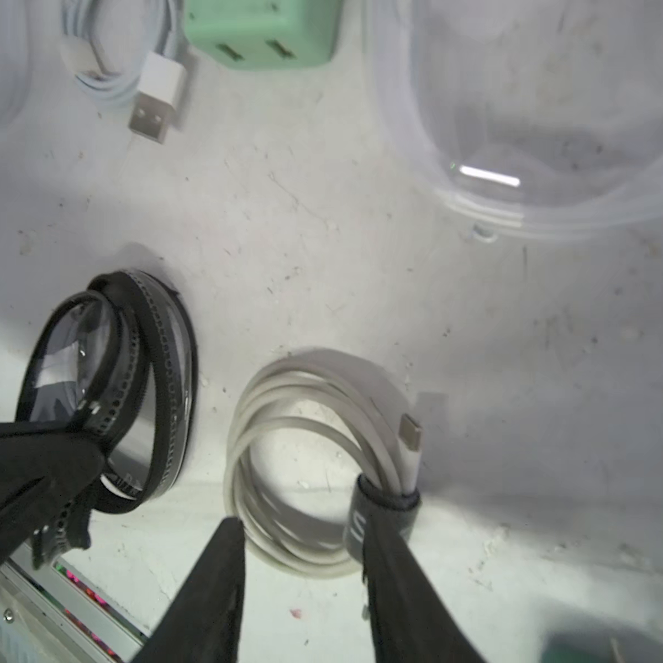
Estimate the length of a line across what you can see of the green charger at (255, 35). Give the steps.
Real span ≈ 4.3 cm
Edges: (185, 35), (336, 35)
Span in pixels = 336 - 185 = 151 px
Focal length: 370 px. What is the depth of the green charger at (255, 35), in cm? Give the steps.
Distance = focal length · real span / span in pixels = 370 · 4.3 / 151 = 10.5 cm
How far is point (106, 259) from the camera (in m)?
0.17
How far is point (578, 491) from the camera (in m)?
0.10
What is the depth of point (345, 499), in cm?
13.5
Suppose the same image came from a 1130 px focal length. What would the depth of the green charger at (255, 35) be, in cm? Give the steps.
Distance = focal length · real span / span in pixels = 1130 · 4.3 / 151 = 32.2 cm
